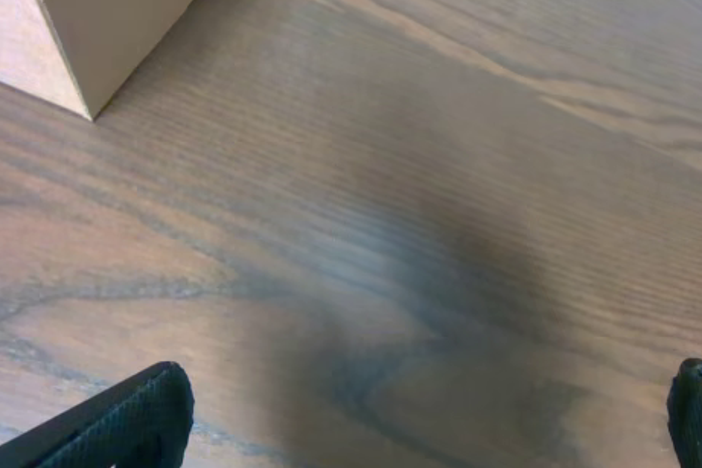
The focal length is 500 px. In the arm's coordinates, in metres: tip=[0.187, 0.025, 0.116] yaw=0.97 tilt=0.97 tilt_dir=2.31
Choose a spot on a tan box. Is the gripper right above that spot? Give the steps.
Tan box: pixel (58, 12)
Spot straight below the gripper: (325, 447)
Gap right in the picture ≈ -0.121 m
Gap up in the picture ≈ 0.135 m
Picture right, in the arm's axes = (cos(yaw), sin(yaw)) = (cos(0.97), sin(0.97)) = (0.565, 0.825)
Picture up, in the arm's axes = (-sin(yaw), cos(yaw)) = (-0.825, 0.565)
Move = gap right × picture right + gap up × picture up = -0.121 × (0.565, 0.825) + 0.135 × (-0.825, 0.565) = (-0.180, -0.024) m
New position = tip + move = (0.187, 0.025) + (-0.180, -0.024) = (0.007, 0.001) m
Length of the move = √((-0.180)² + (-0.024)²) = 0.182 m
Lined up (within 0.02 m)? 0.182 ≥ 0.02, so no
